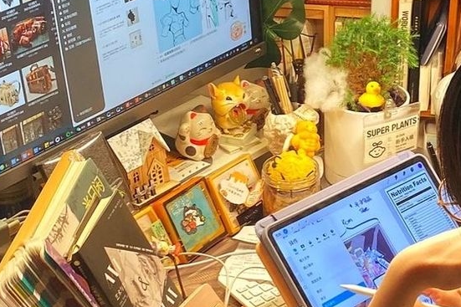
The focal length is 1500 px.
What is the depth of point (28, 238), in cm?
154.3
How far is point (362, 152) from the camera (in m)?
1.967
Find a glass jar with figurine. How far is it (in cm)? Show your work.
Pixel: (293, 169)
Opposite edges: (269, 214), (315, 124)
Apparent size = √((315 - 269)² + (214 - 124)²) = 101 px
Actual size ≈ 12.8 cm
Distance from the camera = focal length × actual size / apparent size = 1500 × 12.8 / 101 = 190.1 cm
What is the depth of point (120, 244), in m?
1.638
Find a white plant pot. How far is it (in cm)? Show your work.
Pixel: (349, 140)
Opposite edges: (325, 177), (408, 99)
Apparent size = √((408 - 325)² + (177 - 99)²) = 114 px
Actual size ≈ 15.1 cm
Distance from the camera = focal length × actual size / apparent size = 1500 × 15.1 / 114 = 198.7 cm
